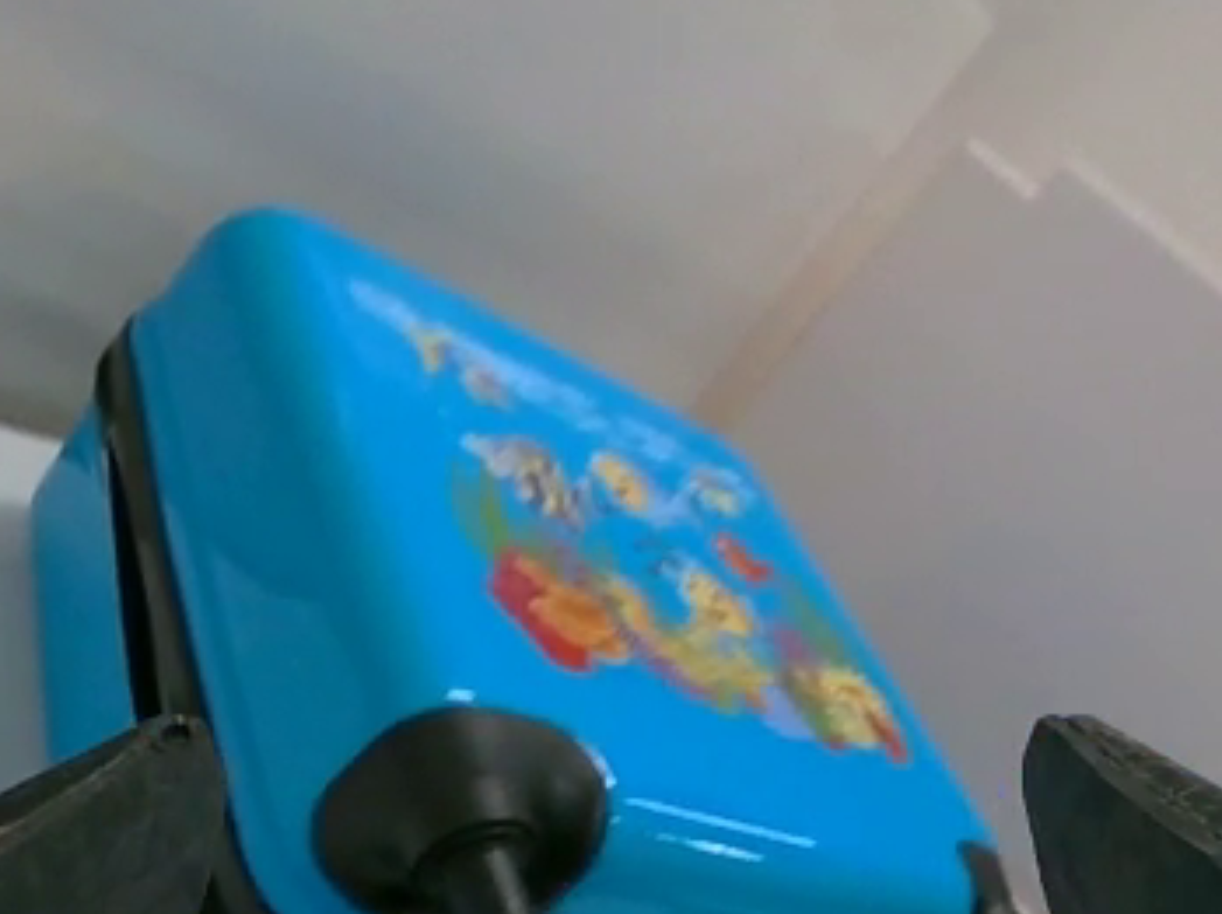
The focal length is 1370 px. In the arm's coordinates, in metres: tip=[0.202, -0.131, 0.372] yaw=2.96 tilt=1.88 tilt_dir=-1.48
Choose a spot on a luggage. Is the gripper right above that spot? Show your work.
Luggage: pixel (488, 681)
Spot straight below the gripper: below the image
Error right in the image ≈ 0.060 m
Error up in the image ≈ 0.275 m
Image right, in the arm's axes = (cos(yaw), sin(yaw)) = (cos(2.96), sin(2.96)) = (-0.984, 0.181)
Image up, in the arm's axes = (-sin(yaw), cos(yaw)) = (-0.181, -0.984)
Move = error right · image right + error up · image up = 0.060 · (-0.984, 0.181) + 0.275 · (-0.181, -0.984) = (-0.109, -0.260) m
Target = tip + move = (0.202, -0.131) + (-0.109, -0.260) = (0.093, -0.391) m
Length of the move = √((-0.109)² + (-0.260)²) = 0.282 m
Lined up (within 0.02 m)? 0.282 ≥ 0.02, so no
